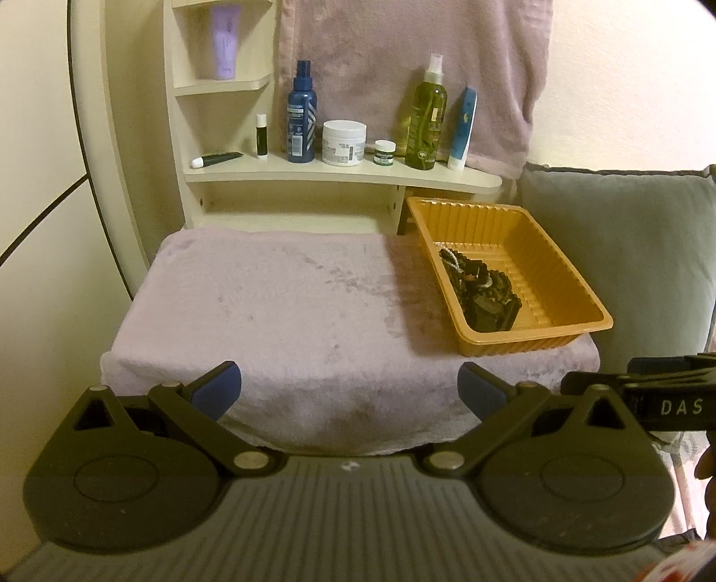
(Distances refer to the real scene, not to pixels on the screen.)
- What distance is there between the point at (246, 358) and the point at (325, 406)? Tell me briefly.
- Estimated: 92mm.
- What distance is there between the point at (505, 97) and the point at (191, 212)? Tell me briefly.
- Estimated: 523mm.
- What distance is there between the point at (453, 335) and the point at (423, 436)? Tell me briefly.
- Estimated: 134mm.
